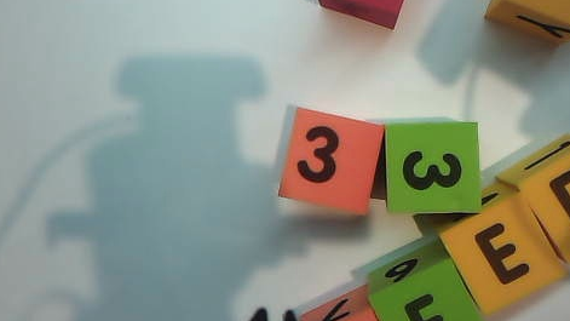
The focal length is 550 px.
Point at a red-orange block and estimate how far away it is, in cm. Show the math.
Pixel: (334, 149)
Edge pixels: (288, 151), (375, 170)
Apparent span = √((375 - 288)² + (170 - 151)²) = 89 px
Real span ≈ 4.9 cm
Depth = focal length × real span / apparent span = 550 × 4.9 / 89 = 30.3 cm
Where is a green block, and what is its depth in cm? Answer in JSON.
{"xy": [422, 304], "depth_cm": 30.1}
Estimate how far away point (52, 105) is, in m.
0.368
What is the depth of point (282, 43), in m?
0.358
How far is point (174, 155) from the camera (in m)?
0.362
